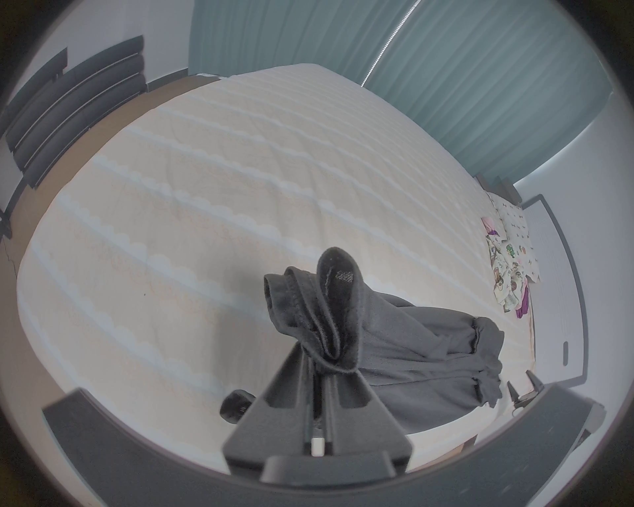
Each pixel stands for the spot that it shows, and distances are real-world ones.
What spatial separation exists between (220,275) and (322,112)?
1.456ft

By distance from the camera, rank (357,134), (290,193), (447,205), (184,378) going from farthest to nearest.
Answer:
1. (447,205)
2. (357,134)
3. (290,193)
4. (184,378)

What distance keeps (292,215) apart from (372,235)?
0.385 ft

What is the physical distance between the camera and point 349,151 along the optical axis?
31.0 cm

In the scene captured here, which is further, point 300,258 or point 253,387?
point 300,258

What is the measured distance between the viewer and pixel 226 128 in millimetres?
220

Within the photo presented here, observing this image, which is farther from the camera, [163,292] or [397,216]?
[397,216]

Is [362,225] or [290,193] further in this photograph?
[362,225]

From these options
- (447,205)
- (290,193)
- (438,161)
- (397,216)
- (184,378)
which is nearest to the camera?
(184,378)

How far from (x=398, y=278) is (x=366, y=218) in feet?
0.324

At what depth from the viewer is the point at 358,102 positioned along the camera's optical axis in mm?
521

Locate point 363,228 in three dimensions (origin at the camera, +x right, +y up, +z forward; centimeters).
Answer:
(6.6, 3.5, 23.6)

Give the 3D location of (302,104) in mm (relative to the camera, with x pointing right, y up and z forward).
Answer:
(-34, 370, 340)

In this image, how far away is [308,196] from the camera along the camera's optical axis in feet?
0.725

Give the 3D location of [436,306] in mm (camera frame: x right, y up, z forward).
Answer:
(201, -89, 242)

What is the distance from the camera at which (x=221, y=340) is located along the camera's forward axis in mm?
127

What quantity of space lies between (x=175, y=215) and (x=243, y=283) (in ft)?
0.348

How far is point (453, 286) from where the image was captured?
0.284 m

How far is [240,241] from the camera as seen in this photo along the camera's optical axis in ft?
0.544

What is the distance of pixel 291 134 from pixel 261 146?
0.073 metres

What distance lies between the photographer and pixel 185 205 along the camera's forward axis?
15.6cm

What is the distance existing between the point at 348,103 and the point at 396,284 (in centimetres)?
60.6

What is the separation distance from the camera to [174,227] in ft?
0.470
